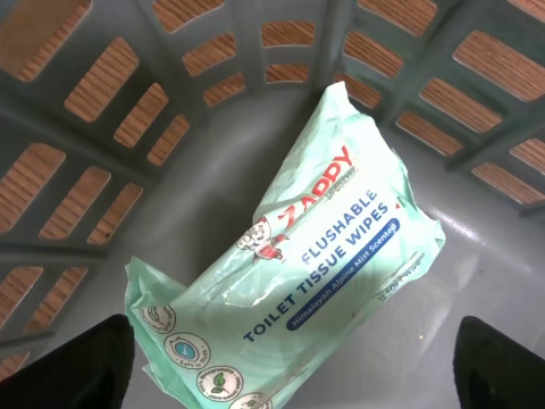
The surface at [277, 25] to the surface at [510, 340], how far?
11.3 centimetres

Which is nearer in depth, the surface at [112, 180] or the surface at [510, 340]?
the surface at [510, 340]

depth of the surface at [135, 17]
9.5 centimetres

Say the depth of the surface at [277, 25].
12.5 centimetres

